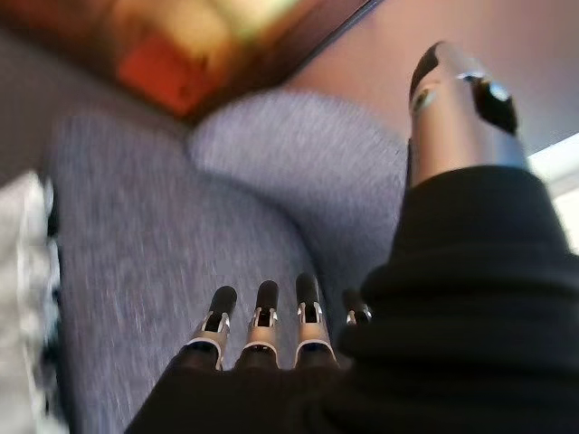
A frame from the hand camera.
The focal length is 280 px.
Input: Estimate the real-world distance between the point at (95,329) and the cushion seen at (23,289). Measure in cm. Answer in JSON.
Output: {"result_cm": 8.7}
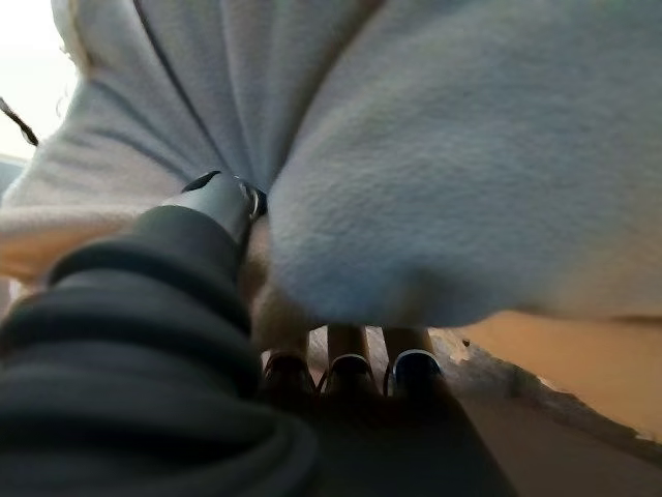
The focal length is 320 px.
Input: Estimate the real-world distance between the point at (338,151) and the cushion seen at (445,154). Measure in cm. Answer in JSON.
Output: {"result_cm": 2.1}
